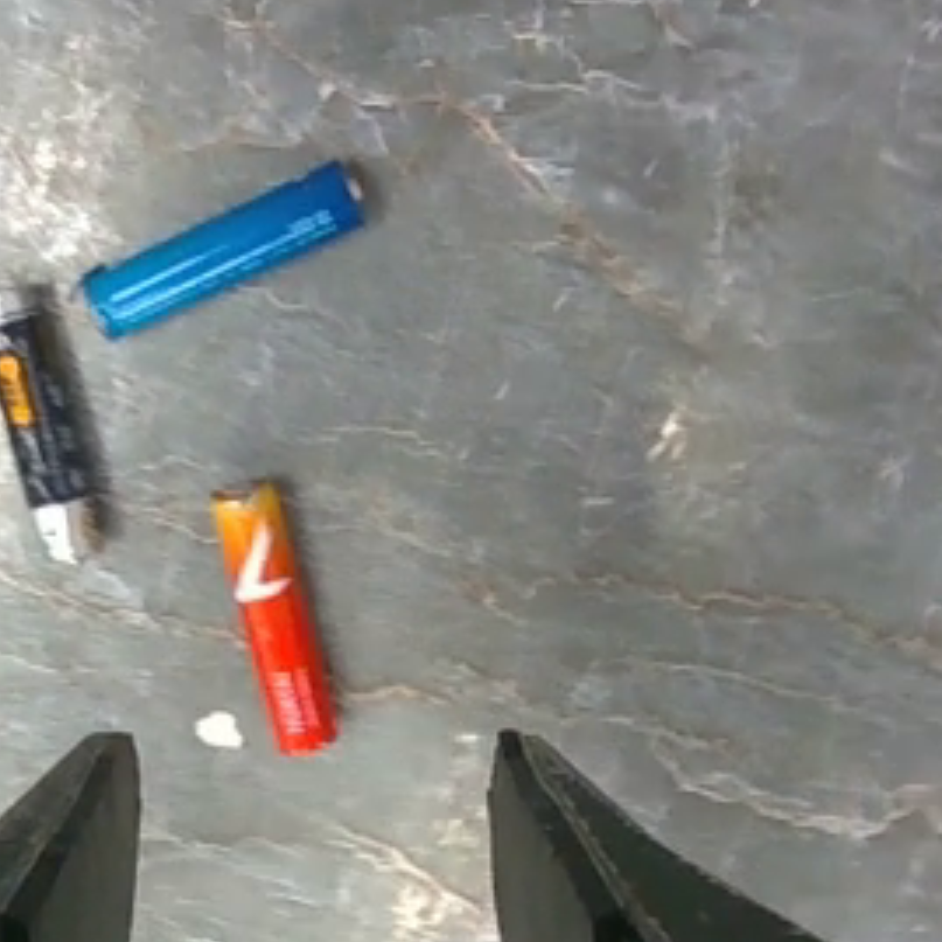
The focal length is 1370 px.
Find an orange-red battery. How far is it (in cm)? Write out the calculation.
Pixel: (253, 534)
Edges: (241, 486), (312, 750)
Span in the image = sqrt((312 - 241)^2 + (750 - 486)^2) = 273 px
Real span ≈ 4.3 cm
Depth = focal length * real span / span in the image = 1370 * 4.3 / 273 = 21.6 cm
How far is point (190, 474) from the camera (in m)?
0.216
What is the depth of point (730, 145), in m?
0.193
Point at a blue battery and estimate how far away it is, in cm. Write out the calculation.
Pixel: (309, 211)
Edges: (91, 311), (359, 190)
Span in the image = sqrt((359 - 91)^2 + (311 - 190)^2) = 294 px
Real span ≈ 4.3 cm
Depth = focal length * real span / span in the image = 1370 * 4.3 / 294 = 20.0 cm
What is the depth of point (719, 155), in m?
0.194
